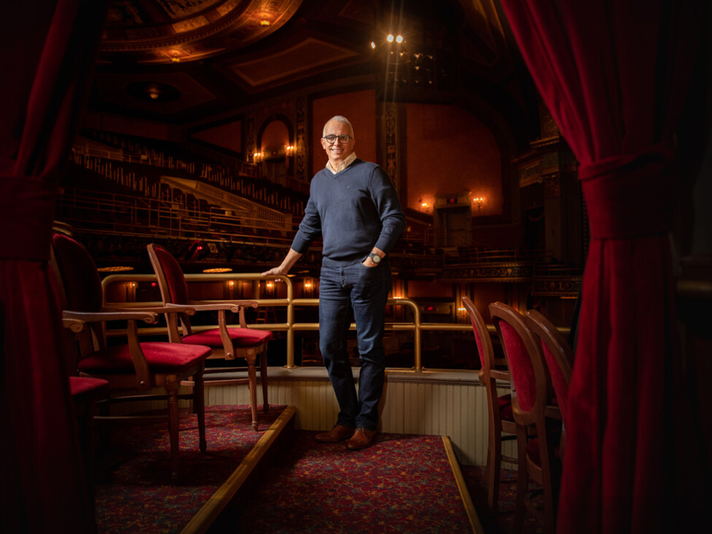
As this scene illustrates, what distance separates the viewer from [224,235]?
881cm

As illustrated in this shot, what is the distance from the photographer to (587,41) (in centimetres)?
93

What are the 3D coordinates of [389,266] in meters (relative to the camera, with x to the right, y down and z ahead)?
(0.16, 0.00, 2.16)

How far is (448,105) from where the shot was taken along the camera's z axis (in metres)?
12.1

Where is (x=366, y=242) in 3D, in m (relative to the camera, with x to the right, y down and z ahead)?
(0.05, -0.11, 2.02)

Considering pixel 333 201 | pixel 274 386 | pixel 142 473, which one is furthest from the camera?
pixel 274 386

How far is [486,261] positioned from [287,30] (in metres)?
7.04

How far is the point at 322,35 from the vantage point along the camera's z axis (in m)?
10.2

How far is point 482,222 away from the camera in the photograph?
11.8m

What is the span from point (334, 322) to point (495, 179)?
10.6 m

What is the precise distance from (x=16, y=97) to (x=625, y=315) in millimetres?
1397

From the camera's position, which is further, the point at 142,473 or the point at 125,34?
the point at 125,34

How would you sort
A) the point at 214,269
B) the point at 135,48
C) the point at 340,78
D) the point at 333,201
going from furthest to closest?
1. the point at 340,78
2. the point at 135,48
3. the point at 214,269
4. the point at 333,201

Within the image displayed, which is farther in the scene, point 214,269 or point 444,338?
point 444,338

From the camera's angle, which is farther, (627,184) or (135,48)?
(135,48)

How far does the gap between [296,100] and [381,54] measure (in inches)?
144

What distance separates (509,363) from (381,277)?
0.76m

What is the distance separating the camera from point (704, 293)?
893mm

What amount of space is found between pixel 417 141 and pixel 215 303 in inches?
429

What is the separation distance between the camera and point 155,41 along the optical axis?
32.9 ft

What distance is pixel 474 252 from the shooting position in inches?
441

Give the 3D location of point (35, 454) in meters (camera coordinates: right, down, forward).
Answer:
(-0.69, 0.40, 0.95)

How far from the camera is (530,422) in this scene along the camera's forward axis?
1.27 meters
